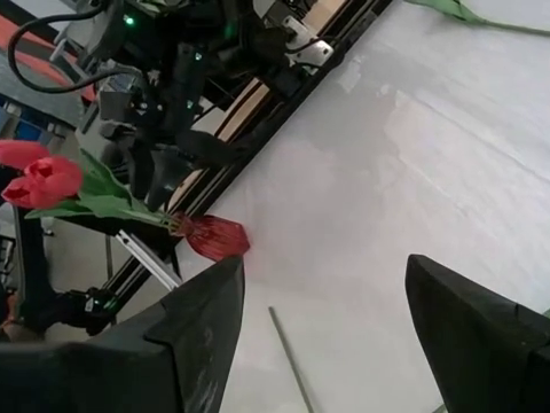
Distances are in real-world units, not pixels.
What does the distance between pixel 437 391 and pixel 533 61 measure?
0.34 m

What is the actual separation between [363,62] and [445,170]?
240 millimetres

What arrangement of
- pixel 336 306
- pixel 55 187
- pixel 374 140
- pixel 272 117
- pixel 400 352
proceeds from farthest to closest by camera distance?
pixel 272 117 > pixel 374 140 > pixel 336 306 > pixel 400 352 > pixel 55 187

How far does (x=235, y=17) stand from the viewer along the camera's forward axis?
1.488 feet

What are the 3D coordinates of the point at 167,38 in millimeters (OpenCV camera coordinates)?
(-119, -187, 418)

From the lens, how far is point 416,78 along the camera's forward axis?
1.536 feet

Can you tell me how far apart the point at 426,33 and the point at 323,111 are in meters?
0.17

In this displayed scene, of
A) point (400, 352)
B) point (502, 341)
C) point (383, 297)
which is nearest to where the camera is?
point (502, 341)

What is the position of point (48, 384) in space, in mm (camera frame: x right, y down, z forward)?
(-22, 17, 36)

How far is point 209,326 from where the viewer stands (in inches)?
2.89

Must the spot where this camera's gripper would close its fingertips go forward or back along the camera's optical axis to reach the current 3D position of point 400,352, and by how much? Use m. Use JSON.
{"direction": "forward", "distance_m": 0.244}

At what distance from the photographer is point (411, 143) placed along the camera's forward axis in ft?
1.43

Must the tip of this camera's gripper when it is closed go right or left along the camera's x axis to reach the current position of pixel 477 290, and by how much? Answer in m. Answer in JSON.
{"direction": "right", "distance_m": 0.029}

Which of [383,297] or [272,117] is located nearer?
[383,297]

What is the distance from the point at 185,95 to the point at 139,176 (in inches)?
4.14

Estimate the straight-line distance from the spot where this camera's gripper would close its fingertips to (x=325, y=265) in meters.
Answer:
0.35

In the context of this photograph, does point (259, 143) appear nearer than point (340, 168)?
No

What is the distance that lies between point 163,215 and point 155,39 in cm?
21.3

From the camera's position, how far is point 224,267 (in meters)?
0.09

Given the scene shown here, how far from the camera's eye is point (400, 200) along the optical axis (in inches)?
16.41

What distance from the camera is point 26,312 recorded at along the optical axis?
68.0 cm

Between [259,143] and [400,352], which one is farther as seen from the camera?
[259,143]

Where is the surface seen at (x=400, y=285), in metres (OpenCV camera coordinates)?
(0.131, 0.082, 0.379)

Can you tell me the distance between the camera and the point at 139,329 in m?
0.06

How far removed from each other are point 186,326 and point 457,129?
0.41 meters

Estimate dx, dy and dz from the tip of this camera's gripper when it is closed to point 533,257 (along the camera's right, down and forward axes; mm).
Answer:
(207, 24, 197)

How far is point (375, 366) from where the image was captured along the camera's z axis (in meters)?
0.36
